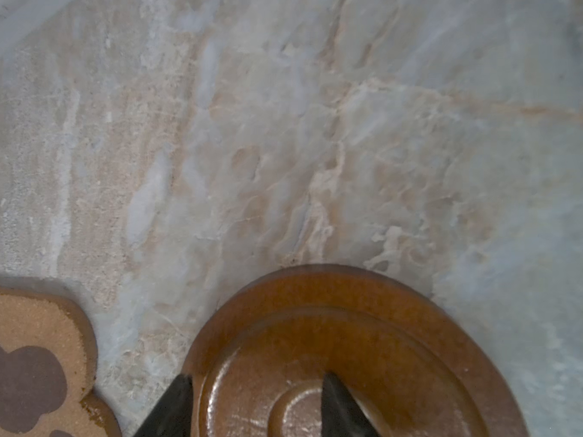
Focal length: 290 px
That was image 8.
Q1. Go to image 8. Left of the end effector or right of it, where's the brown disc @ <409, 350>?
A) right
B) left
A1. A) right

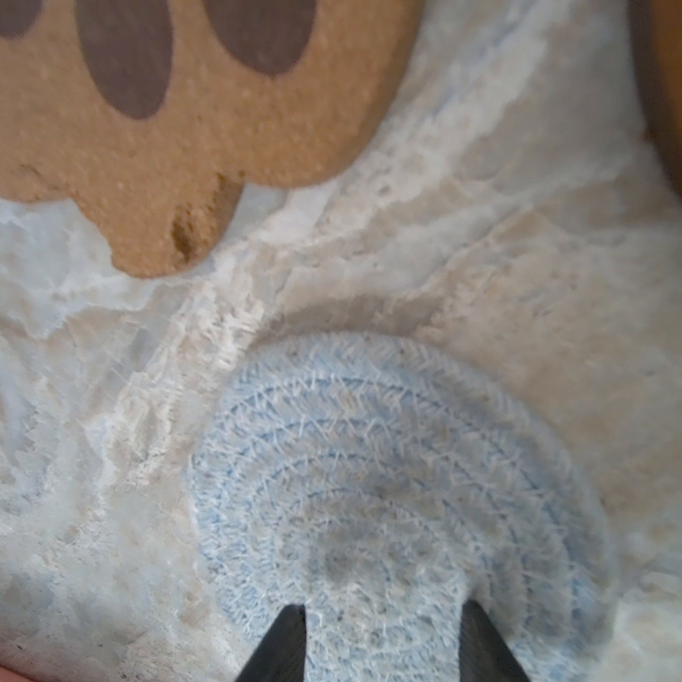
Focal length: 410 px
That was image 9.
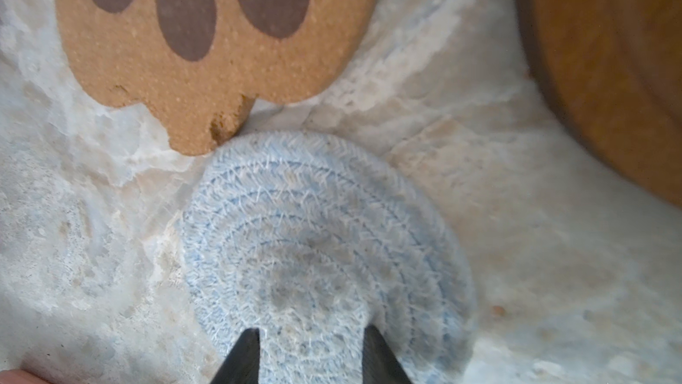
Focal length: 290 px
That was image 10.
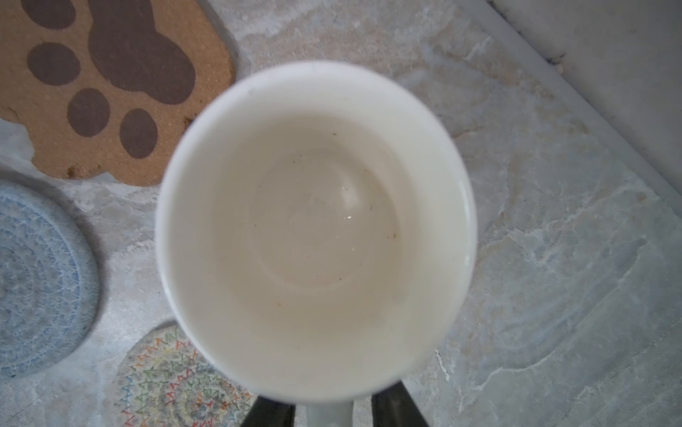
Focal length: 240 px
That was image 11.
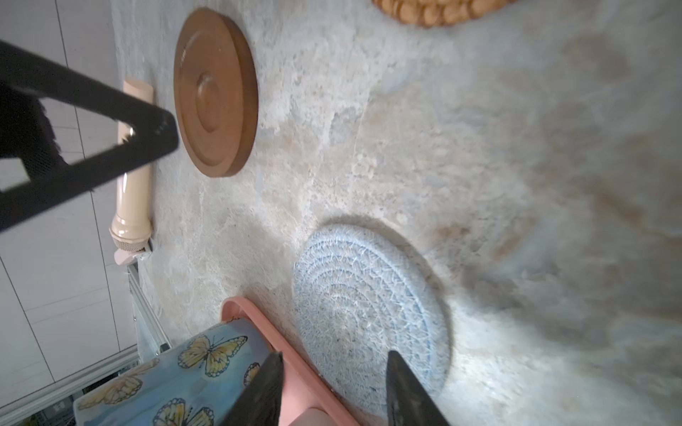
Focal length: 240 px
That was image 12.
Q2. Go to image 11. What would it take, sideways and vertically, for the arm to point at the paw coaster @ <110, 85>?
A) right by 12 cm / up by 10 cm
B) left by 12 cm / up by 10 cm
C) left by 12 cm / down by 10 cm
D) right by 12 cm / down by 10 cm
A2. B) left by 12 cm / up by 10 cm

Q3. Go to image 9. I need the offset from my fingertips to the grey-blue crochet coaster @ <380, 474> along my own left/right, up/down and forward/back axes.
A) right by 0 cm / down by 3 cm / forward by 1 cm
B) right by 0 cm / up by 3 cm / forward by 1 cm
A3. B) right by 0 cm / up by 3 cm / forward by 1 cm

